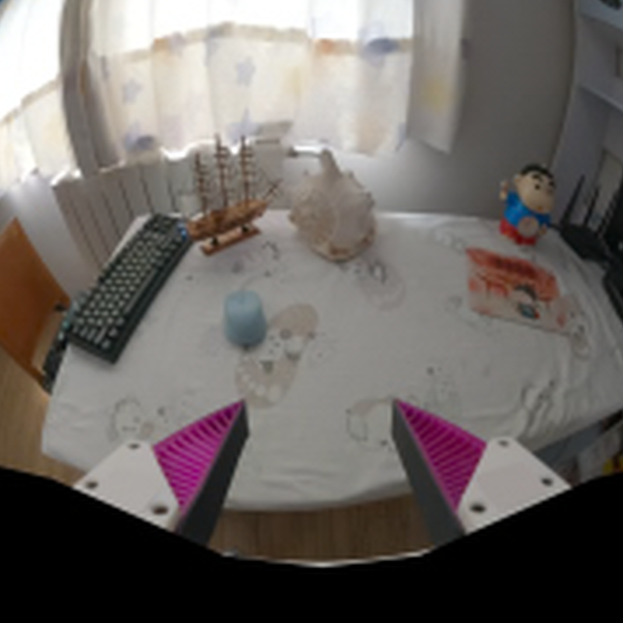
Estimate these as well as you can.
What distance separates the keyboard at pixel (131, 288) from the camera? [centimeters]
Approximately 46.6 cm.
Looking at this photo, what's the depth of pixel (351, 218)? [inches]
Approximately 21.1 in.
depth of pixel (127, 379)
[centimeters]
Approximately 39.5 cm.
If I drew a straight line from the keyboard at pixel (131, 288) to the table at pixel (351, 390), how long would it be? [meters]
Approximately 0.399 m.
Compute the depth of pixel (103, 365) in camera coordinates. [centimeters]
Approximately 40.3 cm.
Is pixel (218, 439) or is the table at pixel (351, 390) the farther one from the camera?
The table at pixel (351, 390).
